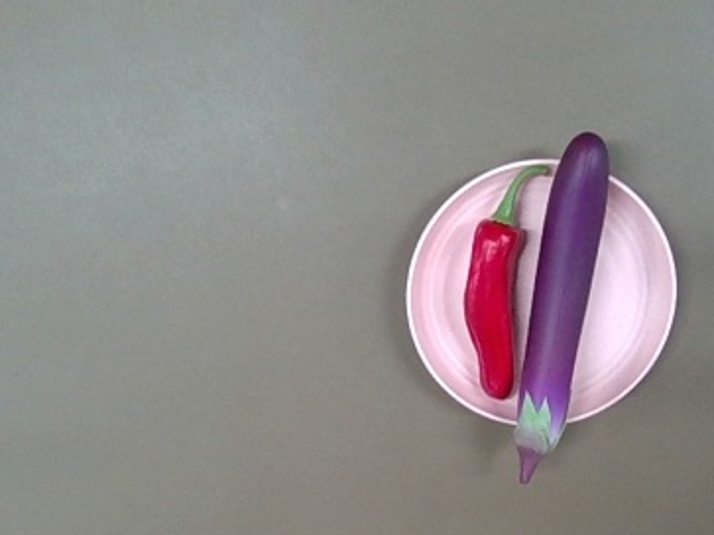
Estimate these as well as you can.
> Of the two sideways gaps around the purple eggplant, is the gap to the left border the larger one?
yes
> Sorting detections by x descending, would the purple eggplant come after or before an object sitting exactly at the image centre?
before
